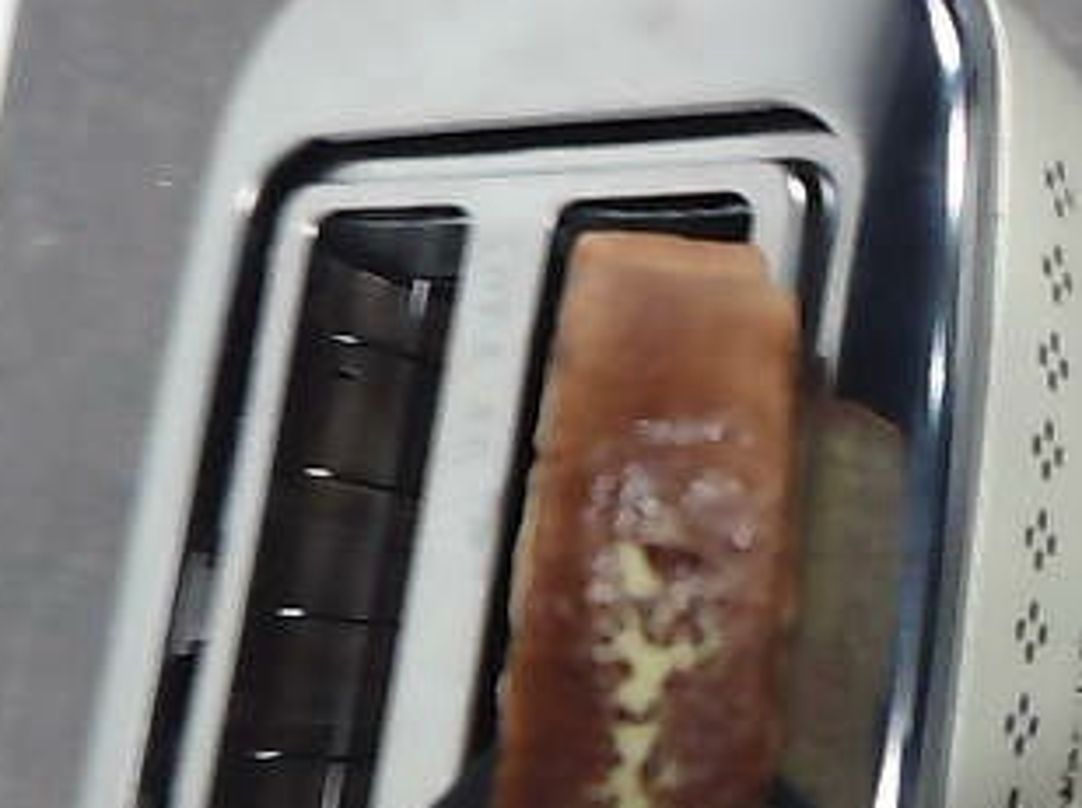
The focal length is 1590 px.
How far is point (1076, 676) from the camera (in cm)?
25.1
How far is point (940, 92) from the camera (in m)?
0.223
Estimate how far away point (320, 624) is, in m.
0.285
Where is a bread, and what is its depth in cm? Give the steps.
Location: (656, 529)
Endpoints: (501, 749), (773, 770)
Span in the image = sqrt((773 - 501)^2 + (770 - 749)^2) = 273 px
True span: about 1.7 cm
Depth = focal length * true span / span in the image = 1590 * 1.7 / 273 = 9.9 cm
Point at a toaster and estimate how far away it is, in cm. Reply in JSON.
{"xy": [751, 54], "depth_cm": 23.8}
